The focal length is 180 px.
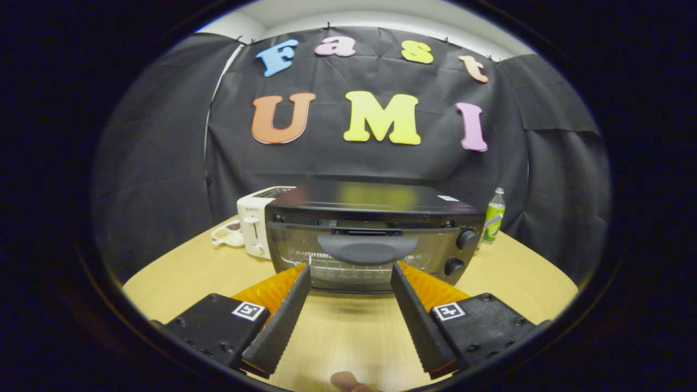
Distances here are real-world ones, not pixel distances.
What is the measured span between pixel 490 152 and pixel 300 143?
0.956 meters

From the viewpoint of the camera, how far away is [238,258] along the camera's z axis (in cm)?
33.1

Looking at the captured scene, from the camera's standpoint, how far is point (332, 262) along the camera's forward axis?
22.2 cm

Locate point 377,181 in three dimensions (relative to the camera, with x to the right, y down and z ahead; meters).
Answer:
(0.101, -0.103, 0.733)

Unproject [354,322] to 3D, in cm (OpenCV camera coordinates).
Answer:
(0.2, 20.2, 20.7)

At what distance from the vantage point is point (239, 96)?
0.637 m

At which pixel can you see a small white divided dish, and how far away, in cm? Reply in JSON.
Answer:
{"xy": [228, 233], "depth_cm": 41.4}

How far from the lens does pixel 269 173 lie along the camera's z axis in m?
0.706

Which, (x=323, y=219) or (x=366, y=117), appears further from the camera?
(x=366, y=117)

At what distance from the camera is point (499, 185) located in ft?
2.374

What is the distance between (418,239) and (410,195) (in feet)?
0.377

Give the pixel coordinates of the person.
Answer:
(348, 382)

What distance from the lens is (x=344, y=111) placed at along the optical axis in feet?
2.341

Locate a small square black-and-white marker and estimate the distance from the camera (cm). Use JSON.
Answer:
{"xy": [248, 311], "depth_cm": 6.1}

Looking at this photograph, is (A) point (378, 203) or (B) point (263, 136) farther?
(B) point (263, 136)

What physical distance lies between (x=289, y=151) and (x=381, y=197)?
58.9 cm

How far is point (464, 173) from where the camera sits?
2.382 ft

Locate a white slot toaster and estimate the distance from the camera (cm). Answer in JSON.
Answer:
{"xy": [254, 228], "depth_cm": 32.0}

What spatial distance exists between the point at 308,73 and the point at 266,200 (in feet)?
2.755

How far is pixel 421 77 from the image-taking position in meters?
0.688

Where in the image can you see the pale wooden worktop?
(179, 277)

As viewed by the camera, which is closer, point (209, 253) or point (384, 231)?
point (384, 231)

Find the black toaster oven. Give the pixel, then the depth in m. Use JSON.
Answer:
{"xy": [375, 234], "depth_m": 0.201}
